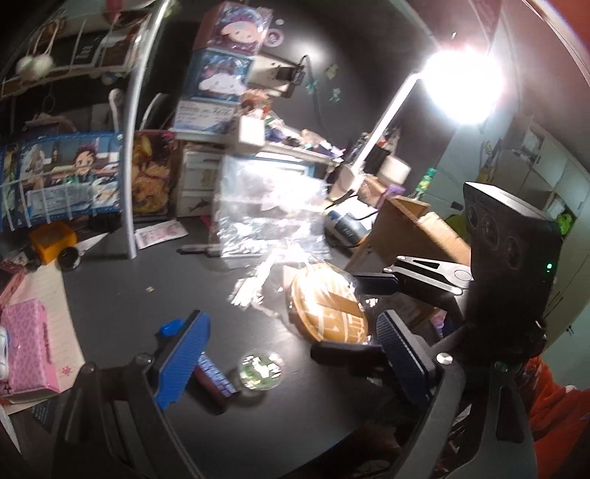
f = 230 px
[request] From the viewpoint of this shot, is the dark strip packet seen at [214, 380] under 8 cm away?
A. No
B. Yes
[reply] A. No
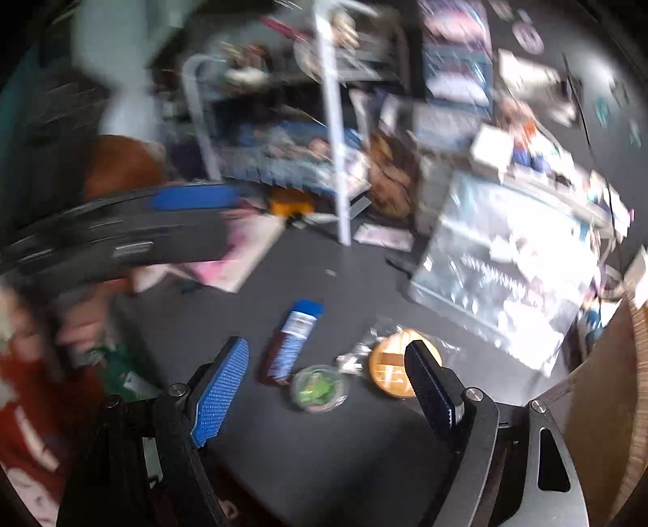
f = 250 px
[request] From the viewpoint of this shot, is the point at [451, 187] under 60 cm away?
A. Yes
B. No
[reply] A. Yes
